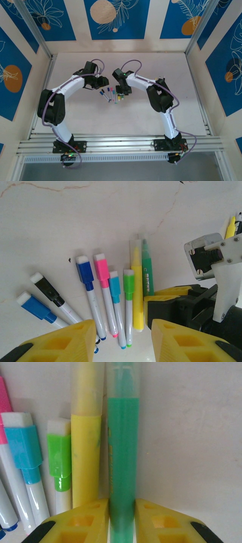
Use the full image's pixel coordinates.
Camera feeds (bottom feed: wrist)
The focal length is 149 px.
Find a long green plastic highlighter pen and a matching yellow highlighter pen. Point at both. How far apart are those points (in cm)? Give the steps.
Long green plastic highlighter pen: pixel (123, 437), depth: about 6.8 cm
Matching yellow highlighter pen: pixel (87, 456), depth: about 7.5 cm
Gap across the image: about 2.0 cm
Depth gap = 7.5 - 6.8 = 0.7 cm
Total distance = sqrt(gap across the image^2 + depth gap^2) = sqrt(2.0^2 + 0.7^2) = 2.1 cm
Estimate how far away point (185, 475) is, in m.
0.085
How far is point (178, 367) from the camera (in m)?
0.067
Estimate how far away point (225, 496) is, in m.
0.086
